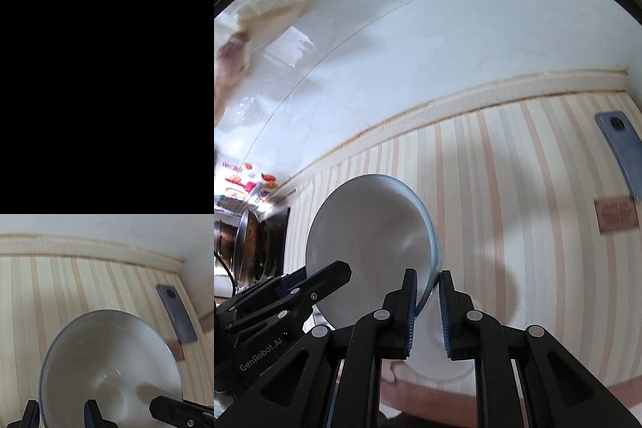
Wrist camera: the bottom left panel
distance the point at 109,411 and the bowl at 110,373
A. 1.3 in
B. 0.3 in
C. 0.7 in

A. 1.3 in

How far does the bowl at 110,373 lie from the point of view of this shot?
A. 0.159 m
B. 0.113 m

A. 0.159 m

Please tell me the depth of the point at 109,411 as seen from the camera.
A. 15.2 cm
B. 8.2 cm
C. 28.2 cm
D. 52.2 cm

A. 15.2 cm

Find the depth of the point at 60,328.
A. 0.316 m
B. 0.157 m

A. 0.316 m

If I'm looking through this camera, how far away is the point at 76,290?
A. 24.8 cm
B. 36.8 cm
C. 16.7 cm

B. 36.8 cm

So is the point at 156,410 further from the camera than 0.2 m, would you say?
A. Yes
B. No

B. No

